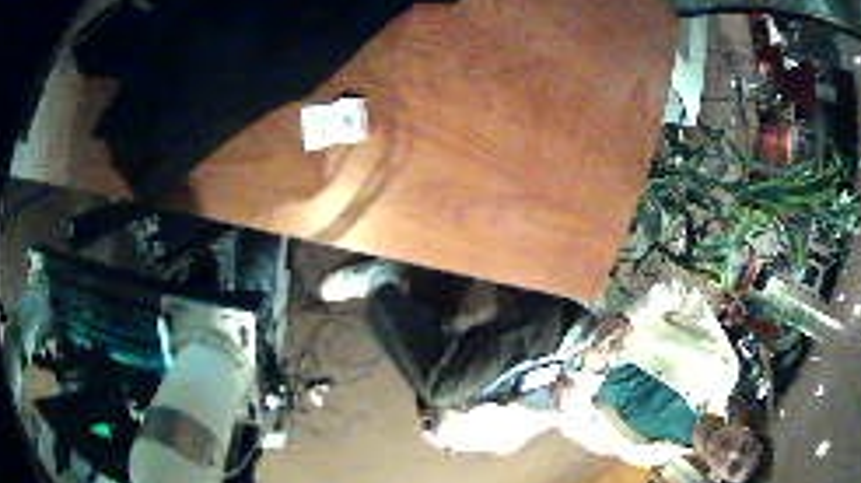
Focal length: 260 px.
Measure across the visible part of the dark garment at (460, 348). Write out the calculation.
Physical size ≈ 46.1 cm
Endpoints: (385, 347), (553, 351)
Size in pixels = √((553 - 385)² + (351 - 347)²) = 168 px
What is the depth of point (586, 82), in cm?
25.7
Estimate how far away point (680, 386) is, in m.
0.564
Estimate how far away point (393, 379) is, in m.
1.213
